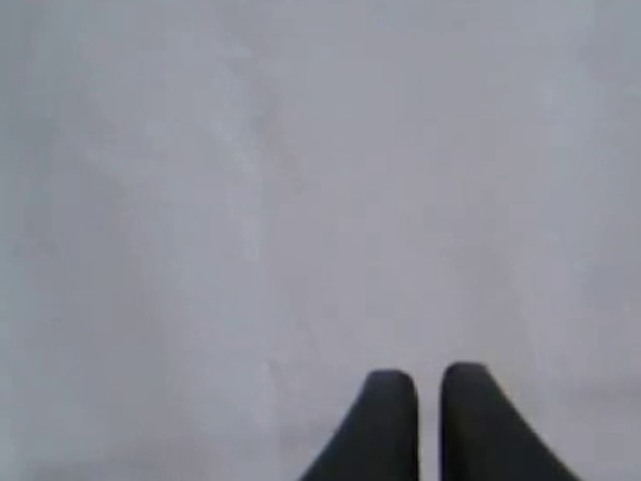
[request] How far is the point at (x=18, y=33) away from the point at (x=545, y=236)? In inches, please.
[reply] 17.5 in
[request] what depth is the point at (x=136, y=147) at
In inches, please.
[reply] 28.3 in
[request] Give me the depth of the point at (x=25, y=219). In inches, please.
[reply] 29.2 in
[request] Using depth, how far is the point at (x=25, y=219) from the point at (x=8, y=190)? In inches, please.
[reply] 1.0 in
